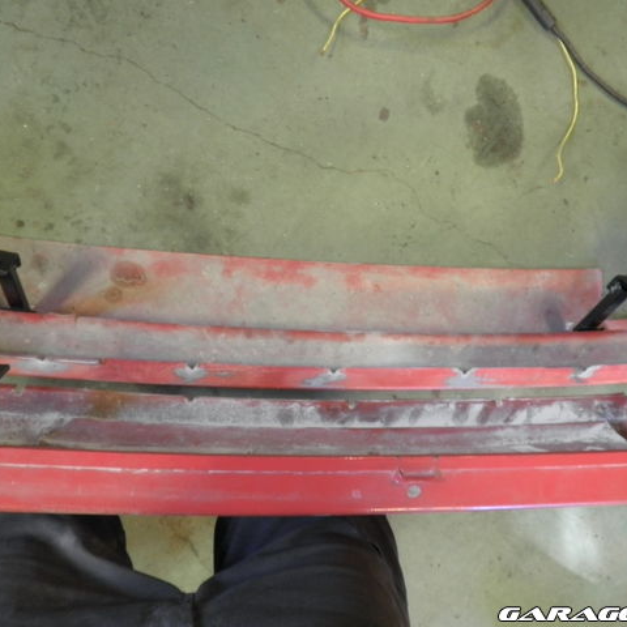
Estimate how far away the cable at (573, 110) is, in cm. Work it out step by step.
Endpoints: (560, 39), (558, 182)
Actual size: about 27.8 cm
Apparent size = sqrt((560 - 558)^2 + (182 - 39)^2) = 143 px
Focal length: about 630 px
Distance = focal length * actual size / apparent size = 630 * 27.8 / 143 = 122.5 cm
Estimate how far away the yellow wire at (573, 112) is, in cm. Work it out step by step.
Endpoints: (561, 39), (558, 182)
Actual size: about 27.6 cm
Apparent size = sqrt((561 - 558)^2 + (182 - 39)^2) = 143 px
Distance = focal length * actual size / apparent size = 630 * 27.6 / 143 = 121.6 cm
